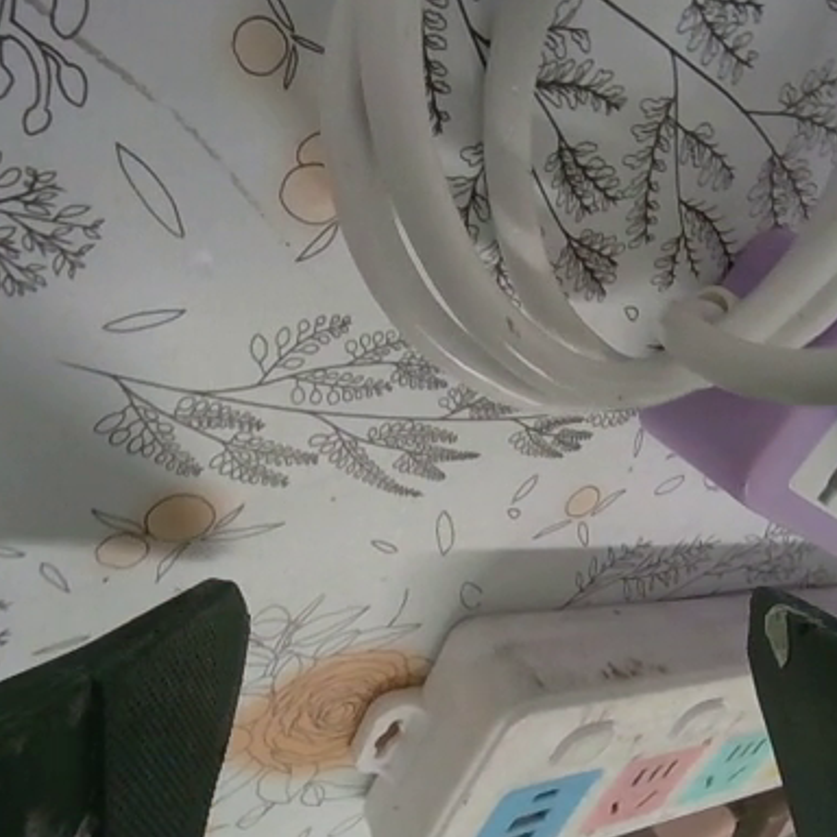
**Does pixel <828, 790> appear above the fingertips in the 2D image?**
no

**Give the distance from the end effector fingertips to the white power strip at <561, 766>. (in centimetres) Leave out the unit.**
7.7

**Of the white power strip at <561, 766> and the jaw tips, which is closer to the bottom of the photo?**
the white power strip at <561, 766>

